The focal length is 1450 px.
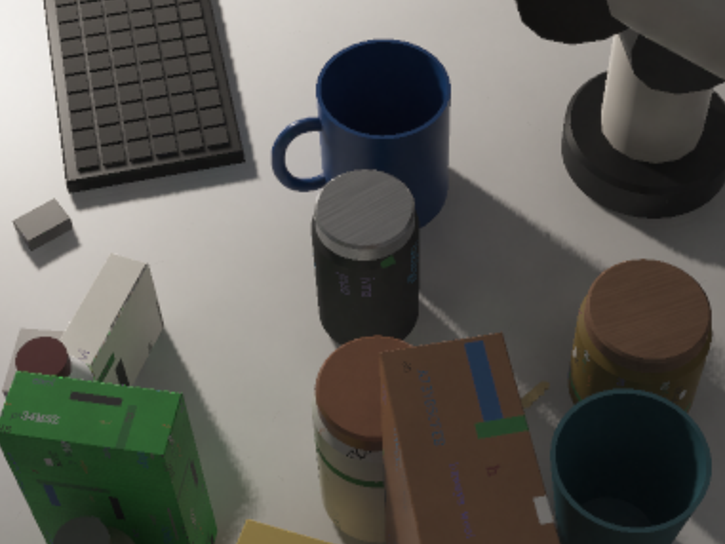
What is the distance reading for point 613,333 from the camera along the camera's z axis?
873 millimetres

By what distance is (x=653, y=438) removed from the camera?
2.802 ft

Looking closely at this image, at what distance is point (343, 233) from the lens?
89.3 centimetres

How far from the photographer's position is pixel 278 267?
3.370 feet

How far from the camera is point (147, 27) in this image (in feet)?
3.76

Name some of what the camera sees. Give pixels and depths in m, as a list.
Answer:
- mug (379, 105): 1.056 m

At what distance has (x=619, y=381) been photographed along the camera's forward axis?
2.892 feet

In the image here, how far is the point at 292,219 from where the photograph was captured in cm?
105.1
